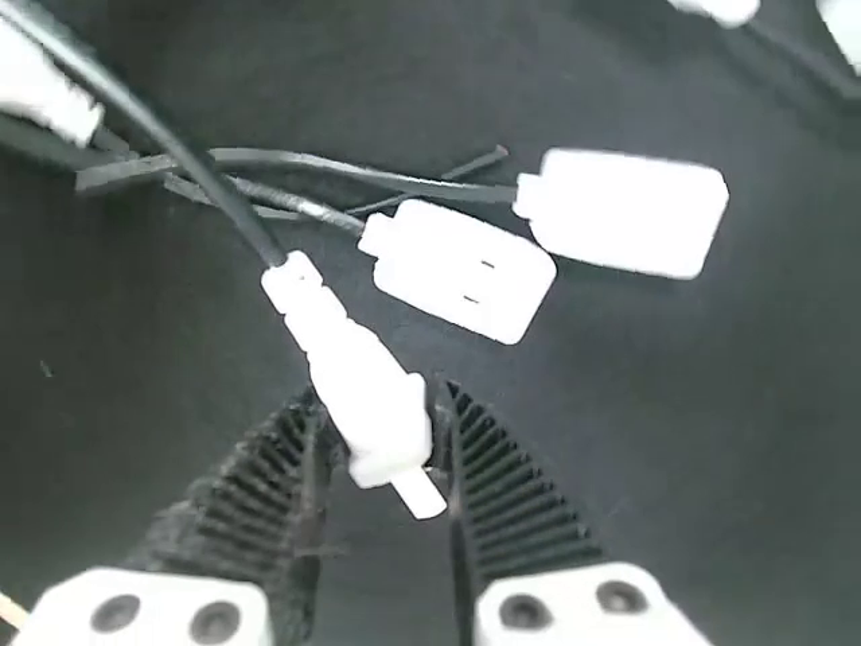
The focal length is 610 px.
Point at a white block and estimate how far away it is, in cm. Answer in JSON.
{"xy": [626, 210], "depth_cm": 17.7}
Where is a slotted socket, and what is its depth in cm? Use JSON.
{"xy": [464, 269], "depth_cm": 18.2}
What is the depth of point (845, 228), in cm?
20.2
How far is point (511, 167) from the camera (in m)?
0.190
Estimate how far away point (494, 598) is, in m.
0.076
